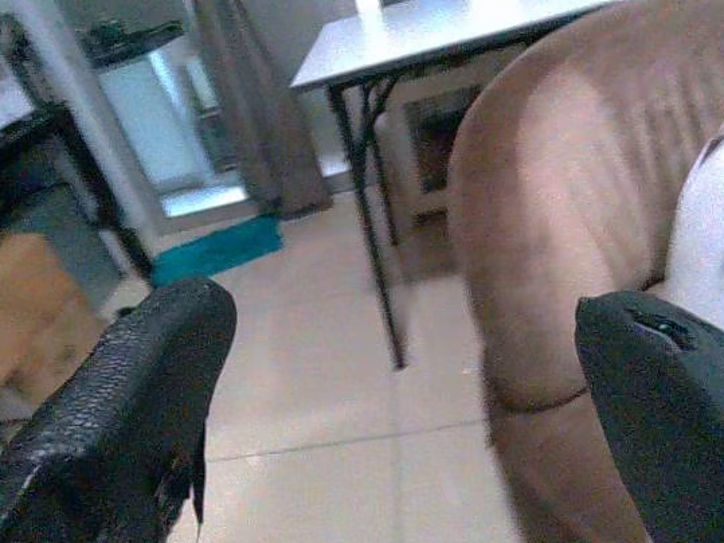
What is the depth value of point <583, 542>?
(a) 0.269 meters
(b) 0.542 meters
(b)

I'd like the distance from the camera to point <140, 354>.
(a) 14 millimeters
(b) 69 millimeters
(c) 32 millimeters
(b)

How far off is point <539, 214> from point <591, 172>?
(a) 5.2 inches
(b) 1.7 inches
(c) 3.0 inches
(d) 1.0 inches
(a)

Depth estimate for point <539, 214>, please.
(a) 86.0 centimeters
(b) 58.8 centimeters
(b)

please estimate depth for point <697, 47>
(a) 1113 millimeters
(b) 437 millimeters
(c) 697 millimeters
(c)

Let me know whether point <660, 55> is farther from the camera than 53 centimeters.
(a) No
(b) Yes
(b)

